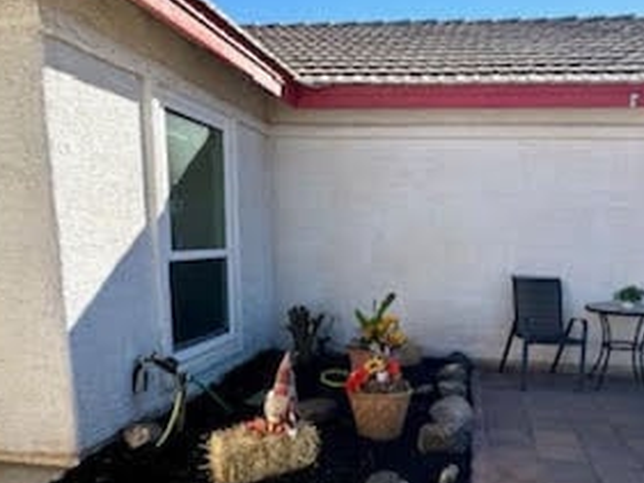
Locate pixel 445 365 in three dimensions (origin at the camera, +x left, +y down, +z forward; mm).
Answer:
(-1214, 1226, 5083)

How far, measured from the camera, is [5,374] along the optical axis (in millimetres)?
3045

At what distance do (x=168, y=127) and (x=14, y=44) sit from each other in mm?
1250

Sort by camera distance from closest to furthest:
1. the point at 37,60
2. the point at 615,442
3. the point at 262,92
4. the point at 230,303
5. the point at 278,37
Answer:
1. the point at 37,60
2. the point at 615,442
3. the point at 230,303
4. the point at 262,92
5. the point at 278,37

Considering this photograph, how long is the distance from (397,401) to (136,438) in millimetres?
1633

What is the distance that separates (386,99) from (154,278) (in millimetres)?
2731

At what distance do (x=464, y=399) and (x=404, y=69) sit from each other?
10.5 ft

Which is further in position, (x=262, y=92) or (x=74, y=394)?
(x=262, y=92)

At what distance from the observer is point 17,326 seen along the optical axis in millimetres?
3019

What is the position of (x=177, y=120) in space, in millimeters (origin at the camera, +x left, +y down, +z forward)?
(1060, -864, 4212)

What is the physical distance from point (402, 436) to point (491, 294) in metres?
2.34

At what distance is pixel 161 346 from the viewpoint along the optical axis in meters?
3.84

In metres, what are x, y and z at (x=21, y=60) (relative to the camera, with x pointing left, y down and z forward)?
(1.51, -0.88, 2.92)

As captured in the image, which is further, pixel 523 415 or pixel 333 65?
pixel 333 65

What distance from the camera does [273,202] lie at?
579 cm

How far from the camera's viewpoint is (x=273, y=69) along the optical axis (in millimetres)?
4777

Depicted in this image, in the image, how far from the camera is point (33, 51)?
9.55 feet

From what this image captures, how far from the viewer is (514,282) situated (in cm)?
511

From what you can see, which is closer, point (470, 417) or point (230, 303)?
point (470, 417)

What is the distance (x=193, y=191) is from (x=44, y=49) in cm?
167

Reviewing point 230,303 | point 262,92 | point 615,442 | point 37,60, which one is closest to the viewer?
point 37,60

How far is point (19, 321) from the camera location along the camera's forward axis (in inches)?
119

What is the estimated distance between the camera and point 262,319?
18.1 ft
